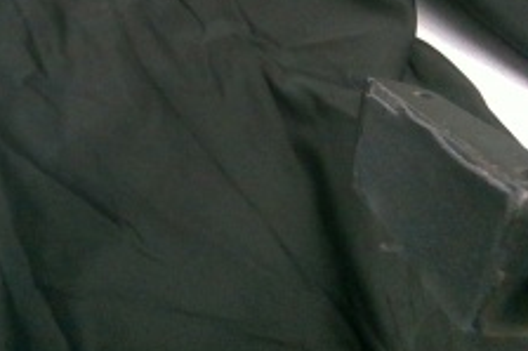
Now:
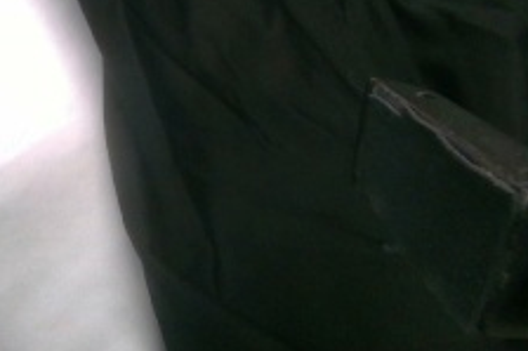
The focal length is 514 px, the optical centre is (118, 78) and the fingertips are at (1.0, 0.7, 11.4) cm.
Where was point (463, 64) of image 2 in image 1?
[328, 147]
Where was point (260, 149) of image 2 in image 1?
[133, 251]
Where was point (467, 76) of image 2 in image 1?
[334, 157]
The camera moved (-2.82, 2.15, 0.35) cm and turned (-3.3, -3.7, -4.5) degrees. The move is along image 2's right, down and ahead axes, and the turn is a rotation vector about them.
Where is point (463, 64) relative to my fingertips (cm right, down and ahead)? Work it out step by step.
In image 1: (328, 147)
Lens distortion: small
Without the rotation = (328, 147) rotated by (3.3, 3.7, 4.5) degrees = (361, 137)
Shift in x = 361 - 463 = -102 px
Pixels from centre = 361 - 118 = 243 px
Depth = (focal length · move right - pixels from centre · move ahead) / shift = (514 · (-2.82) - 243 · 0.35) / (-102) = (-1449.48 - 85.05) / (-102) = -1534.53 / (-102) = 15.0 cm
Right of the camera ≈ 10.2 cm
Down from the camera ≈ -0.4 cm
Offset = (right, down, depth) - fingertips = (10.2, -0.4, 15.0) - (1.0, 0.7, 11.4) = (9.2, -1.1, 3.6) cm
Is that point where the fingertips would close? no
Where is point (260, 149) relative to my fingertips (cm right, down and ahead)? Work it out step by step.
In image 1: (133, 251)
Lens distortion: small
Without the rotation = (133, 251) rotated by (3.3, 3.7, 4.5) degrees = (153, 221)
Shift in x = 153 - 260 = -107 px
Pixels from centre = 153 - 118 = 35 px
Depth = (focal length · move right - pixels from centre · move ahead) / shift = (514 · (-2.82) - 35 · 0.35) / (-107) = (-1449.48 - 12.25) / (-107) = -1461.73 / (-107) = 13.7 cm
Right of the camera = (x - centre x) · depth / focal length = (260 - 118) · 13.7 / 514 = 3.8 cm
Down from the camera = (y - centre y) · depth / focal length = (149 - 78) · 13.7 / 514 = 1.9 cm
Offset = (right, down, depth) - fingertips = (3.8, 1.9, 13.7) - (1.0, 0.7, 11.4) = (2.8, 1.2, 2.3) cm
Is that point where the fingertips would close? no
